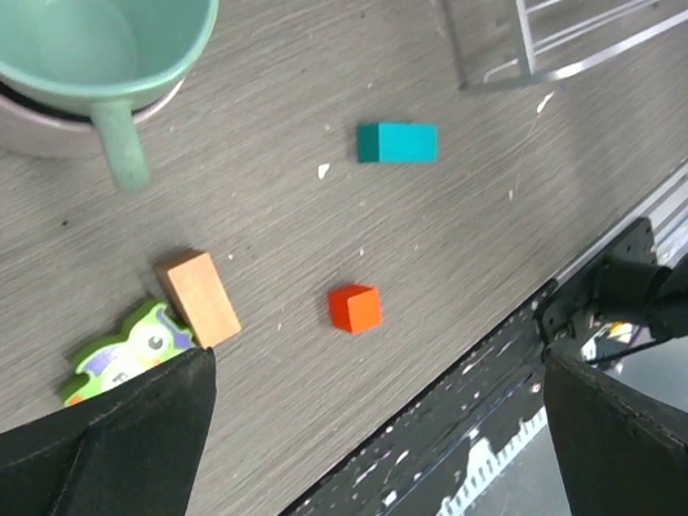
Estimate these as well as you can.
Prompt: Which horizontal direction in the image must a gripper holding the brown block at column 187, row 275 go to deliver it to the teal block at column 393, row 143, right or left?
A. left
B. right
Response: B

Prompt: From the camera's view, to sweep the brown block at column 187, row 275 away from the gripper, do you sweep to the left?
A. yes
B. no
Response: A

